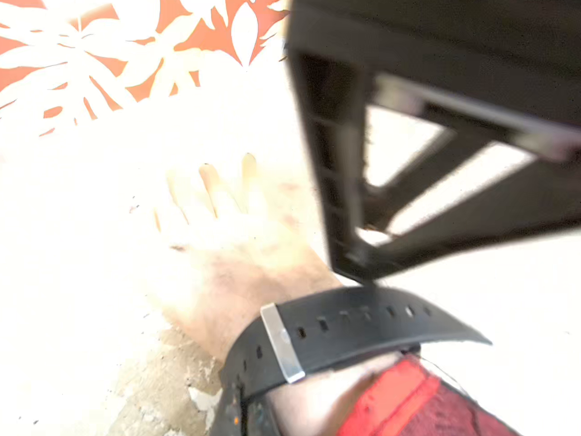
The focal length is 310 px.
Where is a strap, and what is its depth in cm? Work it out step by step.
Pixel: (319, 332)
Opposite edges: (338, 288), (356, 363)
Size in the image = √((356 − 338)² + (363 − 288)²) = 77 px
Physical size ≈ 2.1 cm
Depth = focal length × physical size ÷ size in the image = 310 × 2.1 ÷ 77 = 8.5 cm
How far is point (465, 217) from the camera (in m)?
0.070
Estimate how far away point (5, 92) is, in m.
0.430
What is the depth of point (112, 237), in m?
0.247
